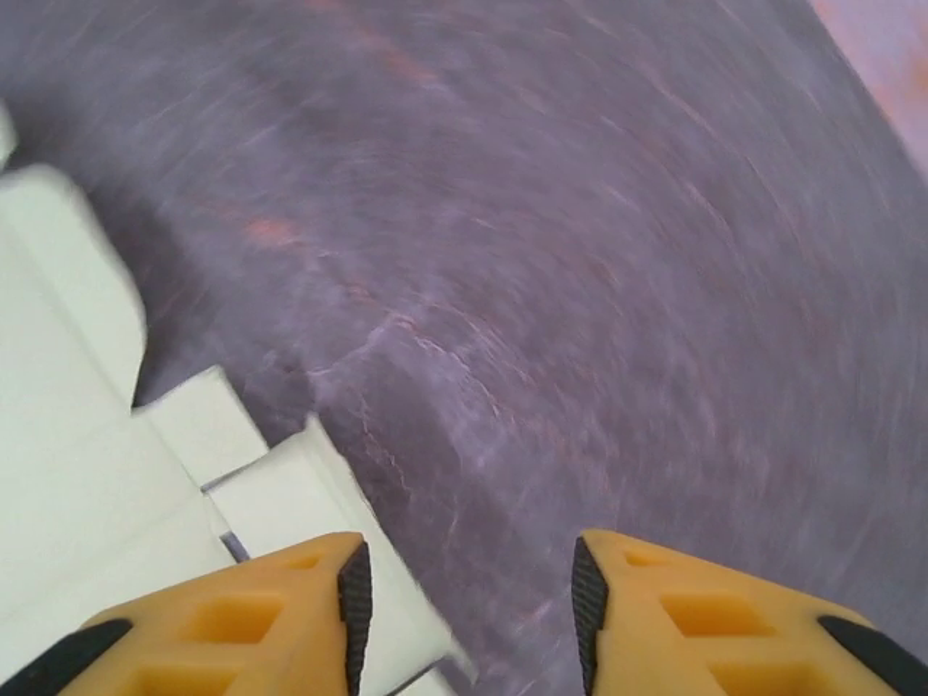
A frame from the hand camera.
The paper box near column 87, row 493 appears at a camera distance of 20 cm.
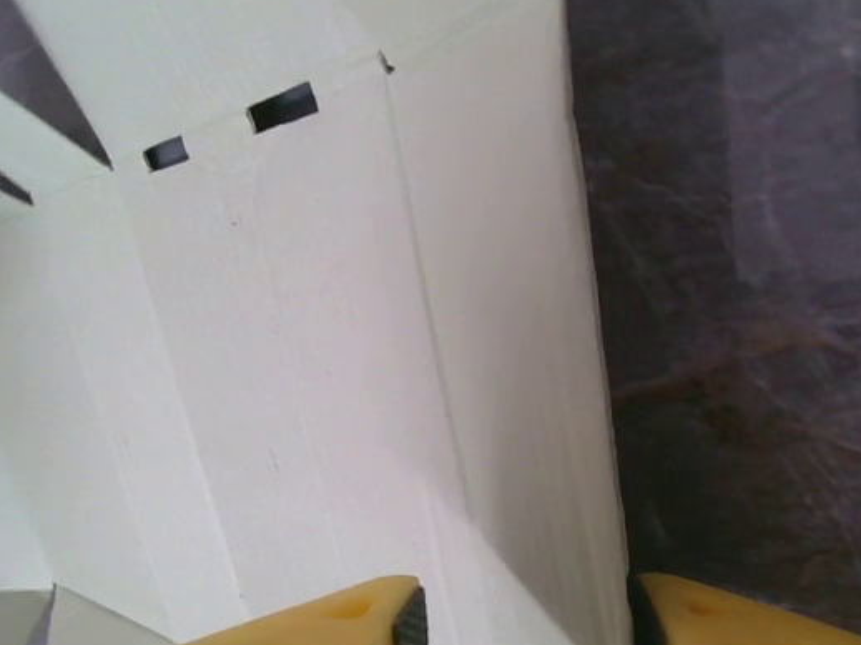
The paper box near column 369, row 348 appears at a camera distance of 11 cm.
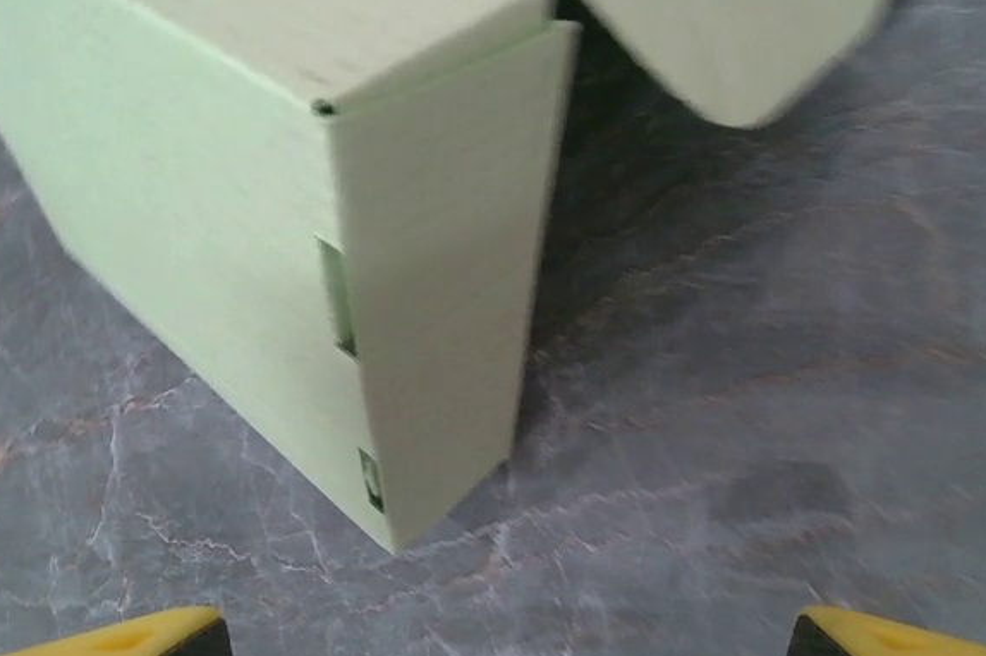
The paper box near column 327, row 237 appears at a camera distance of 8 cm.
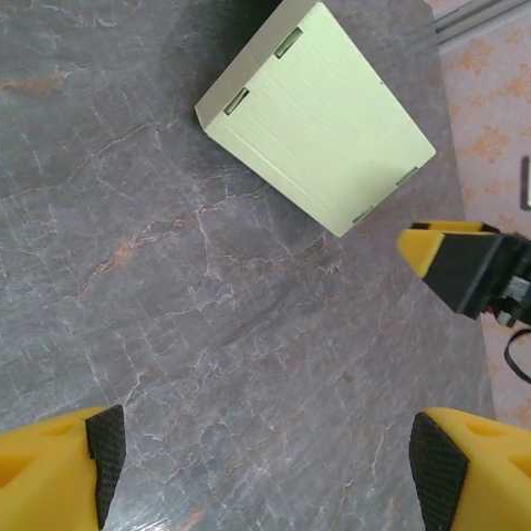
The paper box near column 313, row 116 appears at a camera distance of 29 cm.
